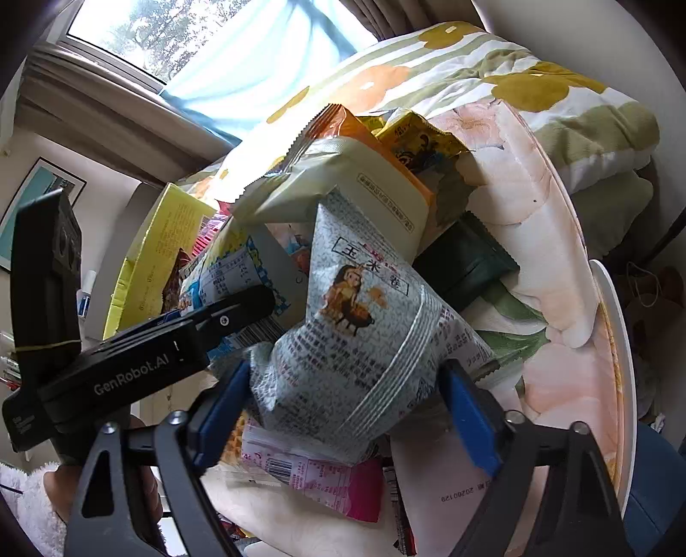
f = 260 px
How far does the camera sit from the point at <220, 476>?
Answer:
0.231 metres
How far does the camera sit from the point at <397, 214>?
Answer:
0.135 metres
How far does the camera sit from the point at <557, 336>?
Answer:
0.109 metres
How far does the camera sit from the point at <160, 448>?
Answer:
0.050 metres
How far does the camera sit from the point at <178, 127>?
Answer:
1.079 metres
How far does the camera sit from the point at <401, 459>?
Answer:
0.105 metres
